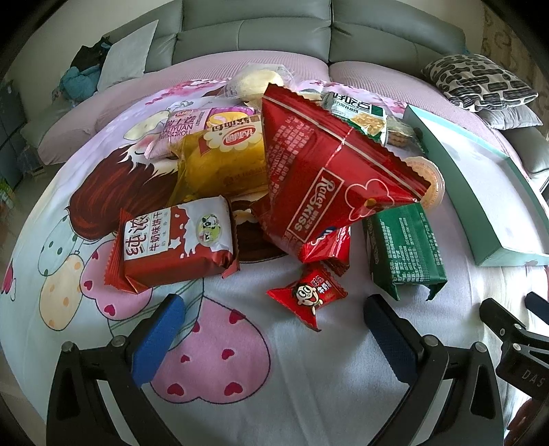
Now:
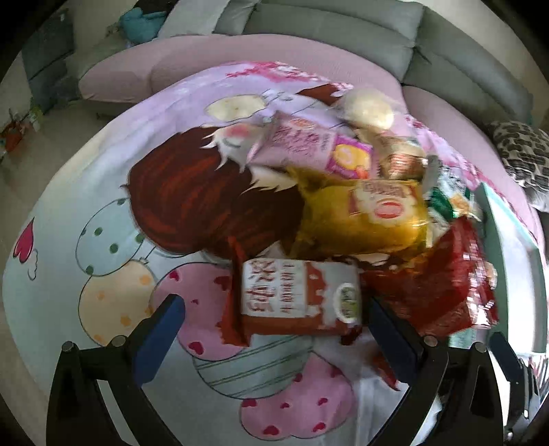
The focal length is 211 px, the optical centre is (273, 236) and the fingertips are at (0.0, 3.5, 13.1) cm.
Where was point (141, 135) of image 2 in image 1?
[80, 172]
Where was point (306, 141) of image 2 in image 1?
[185, 124]
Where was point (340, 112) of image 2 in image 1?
[232, 95]
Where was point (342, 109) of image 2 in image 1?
[232, 92]
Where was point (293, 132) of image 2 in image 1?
[175, 122]
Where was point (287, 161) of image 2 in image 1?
[170, 145]
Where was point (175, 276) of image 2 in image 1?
[95, 256]
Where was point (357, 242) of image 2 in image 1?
[223, 177]
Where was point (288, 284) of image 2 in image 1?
[156, 228]
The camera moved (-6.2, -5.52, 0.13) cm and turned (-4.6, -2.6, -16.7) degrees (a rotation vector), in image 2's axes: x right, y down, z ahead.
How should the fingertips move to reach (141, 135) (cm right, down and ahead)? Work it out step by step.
Same point in image 1: (80, 172)
Lens distortion: too large to triangulate
Depth by eye ≈ 16.7 cm
Right of the camera ≈ -13.5 cm
Down from the camera ≈ -10.3 cm
Offset = (right, down, depth) - fingertips = (-13.5, -10.3, 16.7) - (0.0, 3.5, 13.1) = (-13.5, -13.8, 3.6) cm
Would the fingertips close on that exact spot? no
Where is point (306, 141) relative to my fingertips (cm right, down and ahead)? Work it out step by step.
Same point in image 1: (185, 124)
Lens distortion: too large to triangulate
Depth by eye ≈ 14.6 cm
Right of the camera ≈ 2.5 cm
Down from the camera ≈ -7.1 cm
Offset = (right, down, depth) - fingertips = (2.5, -7.1, 14.6) - (0.0, 3.5, 13.1) = (2.5, -10.6, 1.5) cm
Would the fingertips close on that exact spot? no
